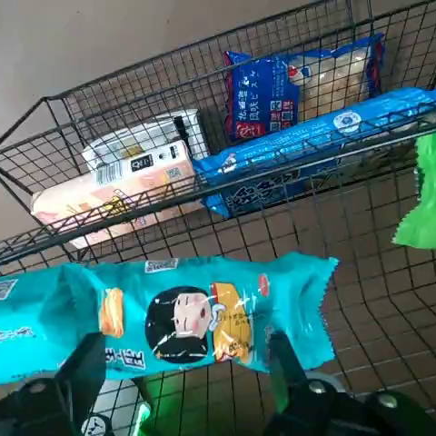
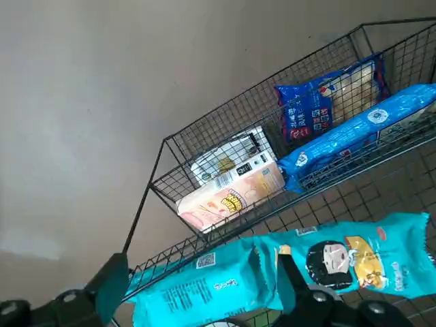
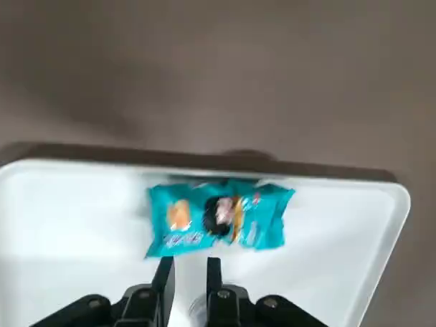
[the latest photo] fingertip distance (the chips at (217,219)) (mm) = 58
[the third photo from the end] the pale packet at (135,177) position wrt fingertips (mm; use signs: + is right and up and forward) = -58, +73, +172
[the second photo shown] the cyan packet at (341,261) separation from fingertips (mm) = 90
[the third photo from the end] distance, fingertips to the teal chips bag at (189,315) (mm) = 20
